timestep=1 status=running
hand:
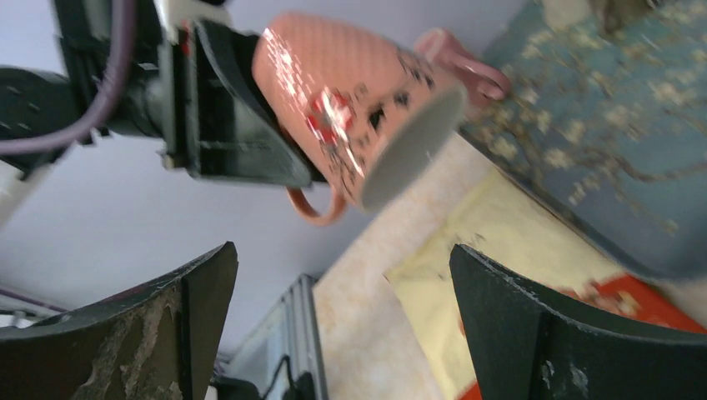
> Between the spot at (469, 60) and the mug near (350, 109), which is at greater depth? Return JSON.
{"value": "spot at (469, 60)"}
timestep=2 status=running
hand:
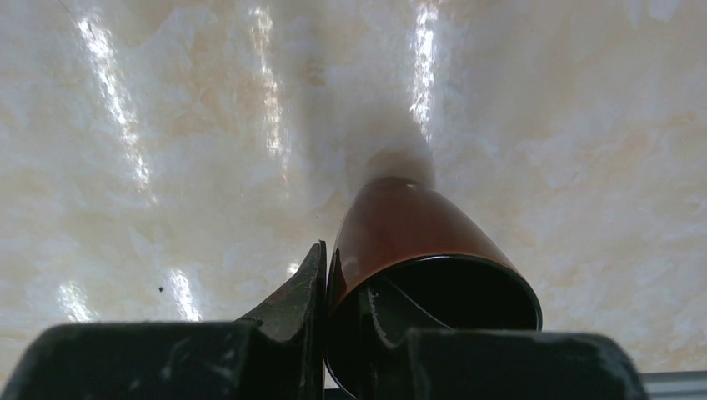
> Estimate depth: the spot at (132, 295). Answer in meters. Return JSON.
{"value_m": 0.206}
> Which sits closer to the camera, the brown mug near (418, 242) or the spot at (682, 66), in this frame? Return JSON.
{"value": "brown mug near (418, 242)"}
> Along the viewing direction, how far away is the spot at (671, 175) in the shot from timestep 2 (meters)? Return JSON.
{"value_m": 0.185}
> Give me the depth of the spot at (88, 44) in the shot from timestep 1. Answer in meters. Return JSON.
{"value_m": 0.252}
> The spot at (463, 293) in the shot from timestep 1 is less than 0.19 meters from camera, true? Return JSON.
{"value": true}
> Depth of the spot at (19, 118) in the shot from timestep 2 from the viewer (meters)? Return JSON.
{"value_m": 0.155}
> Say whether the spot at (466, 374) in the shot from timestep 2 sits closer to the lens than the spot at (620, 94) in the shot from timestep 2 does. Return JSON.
{"value": true}
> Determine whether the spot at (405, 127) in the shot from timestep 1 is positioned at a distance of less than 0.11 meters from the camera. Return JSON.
{"value": false}
